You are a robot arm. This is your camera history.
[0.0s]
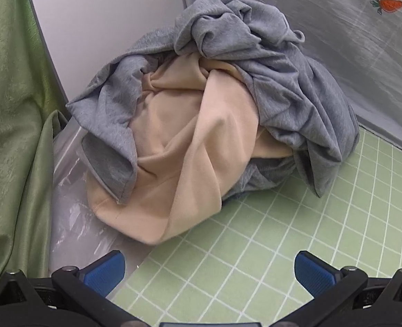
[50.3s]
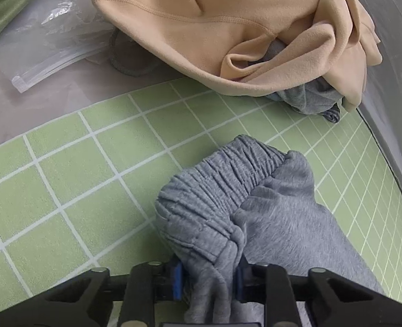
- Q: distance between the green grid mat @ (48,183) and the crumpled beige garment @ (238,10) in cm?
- 20.2 cm.
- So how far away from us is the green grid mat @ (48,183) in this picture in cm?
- 15.1 cm.
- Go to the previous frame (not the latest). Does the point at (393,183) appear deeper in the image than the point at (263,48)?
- Yes.
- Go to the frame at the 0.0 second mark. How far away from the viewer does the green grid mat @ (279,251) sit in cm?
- 32.5 cm.
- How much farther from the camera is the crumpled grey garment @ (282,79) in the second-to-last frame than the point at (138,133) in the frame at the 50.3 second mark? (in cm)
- 7.7 cm.
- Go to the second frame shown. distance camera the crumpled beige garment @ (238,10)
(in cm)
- 19.6 cm.
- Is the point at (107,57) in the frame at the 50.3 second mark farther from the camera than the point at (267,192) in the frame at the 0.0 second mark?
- No.
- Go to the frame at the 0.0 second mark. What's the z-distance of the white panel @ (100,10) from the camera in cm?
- 43.3 cm.
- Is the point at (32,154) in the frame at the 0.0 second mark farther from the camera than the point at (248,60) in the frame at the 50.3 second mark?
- Yes.
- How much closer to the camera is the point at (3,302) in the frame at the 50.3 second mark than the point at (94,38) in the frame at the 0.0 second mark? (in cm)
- 34.8 cm.
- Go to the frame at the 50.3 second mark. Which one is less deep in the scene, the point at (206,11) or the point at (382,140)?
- The point at (206,11).
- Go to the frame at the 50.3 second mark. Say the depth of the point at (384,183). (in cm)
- 42.9 cm.
